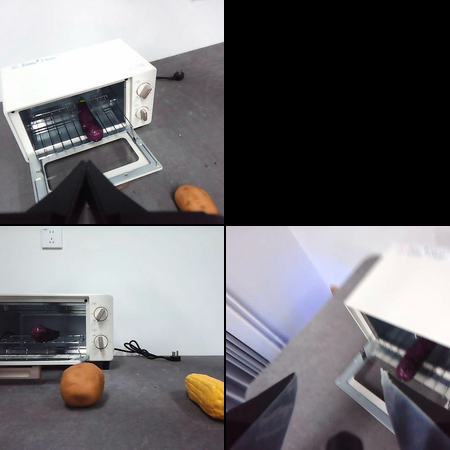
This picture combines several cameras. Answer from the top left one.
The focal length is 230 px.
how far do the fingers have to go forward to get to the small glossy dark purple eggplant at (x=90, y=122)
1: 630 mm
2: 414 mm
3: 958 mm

2

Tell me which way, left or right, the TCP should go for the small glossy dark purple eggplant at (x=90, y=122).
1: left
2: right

2

